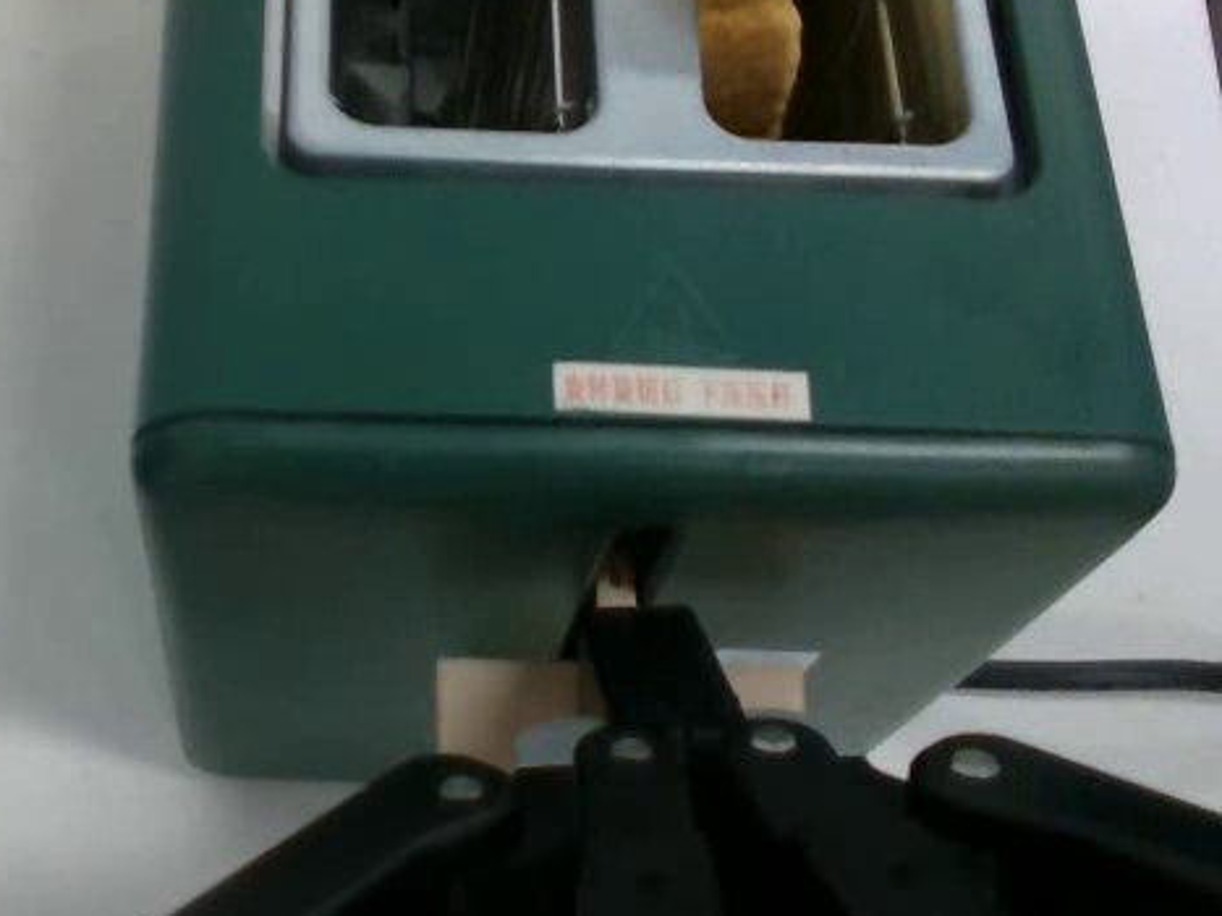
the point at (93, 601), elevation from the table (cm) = 0.0
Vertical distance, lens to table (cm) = 31.7
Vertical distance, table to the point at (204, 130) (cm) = 15.7
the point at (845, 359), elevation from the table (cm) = 16.0
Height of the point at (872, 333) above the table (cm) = 16.1
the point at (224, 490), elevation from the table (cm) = 15.2
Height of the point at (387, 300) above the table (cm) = 16.0
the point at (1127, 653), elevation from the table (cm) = 0.0
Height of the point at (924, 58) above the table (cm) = 15.3
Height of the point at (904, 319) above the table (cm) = 16.0
